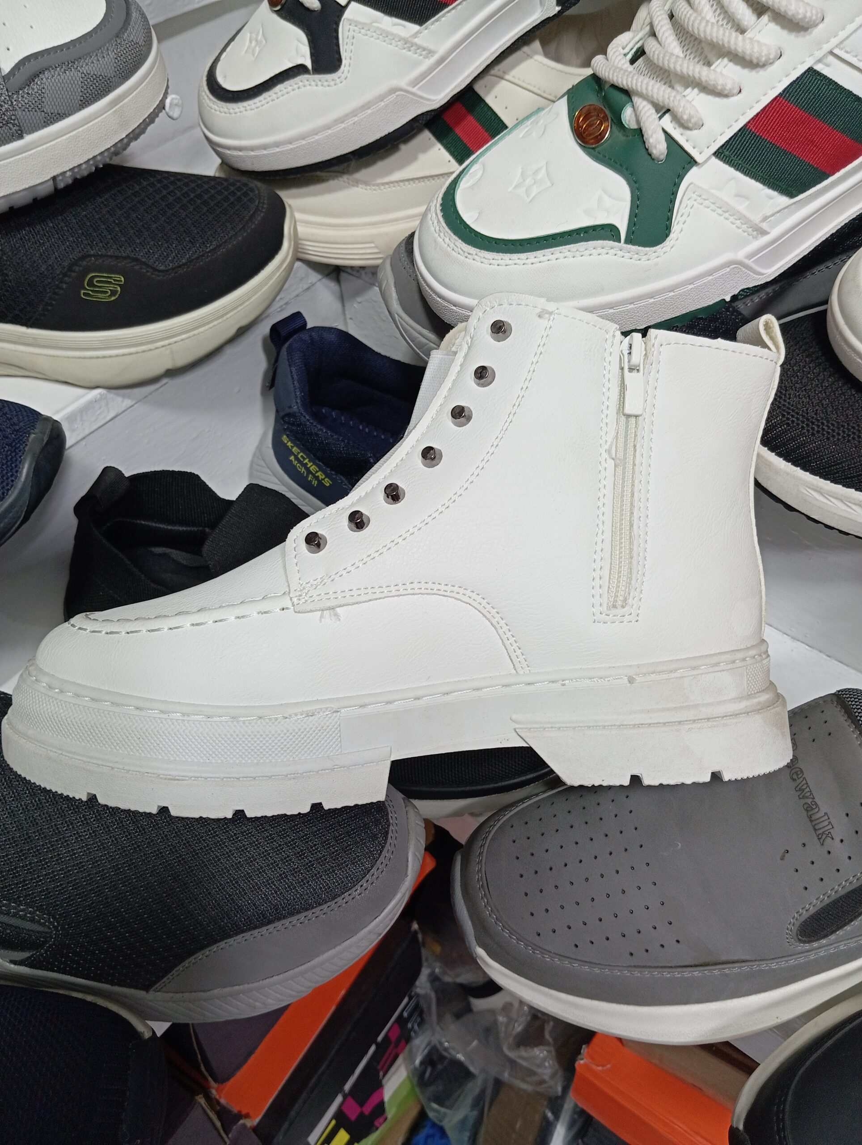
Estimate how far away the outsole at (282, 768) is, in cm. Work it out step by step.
Edge pixels: (4, 743), (787, 723)
Real span ≈ 30.7 cm
Apparent span = √((787 - 4)² + (743 - 723)²) = 783 px
Focal length ≈ 930 px
Distance = focal length · real span / apparent span = 930 · 30.7 / 783 = 36.5 cm
